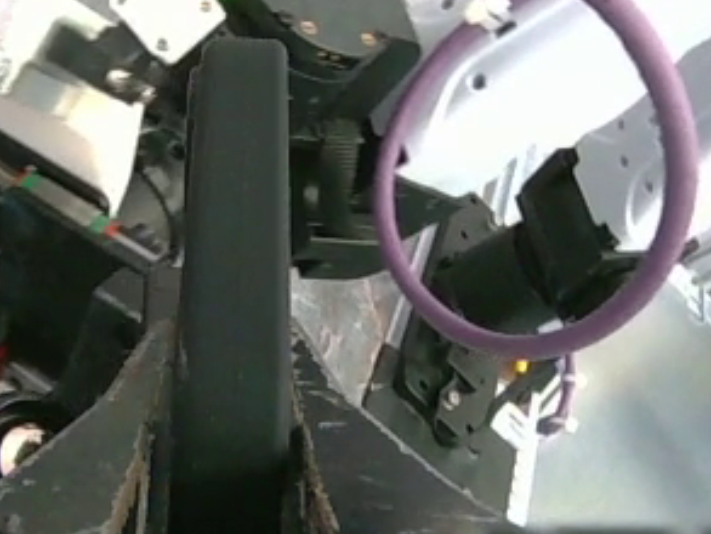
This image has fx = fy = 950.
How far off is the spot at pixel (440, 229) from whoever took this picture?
0.636 m.
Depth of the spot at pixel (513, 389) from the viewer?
0.614 m.
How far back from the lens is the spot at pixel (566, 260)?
0.518 m.
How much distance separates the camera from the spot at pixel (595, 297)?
0.516 m.
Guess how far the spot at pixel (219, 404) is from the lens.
0.099 m.
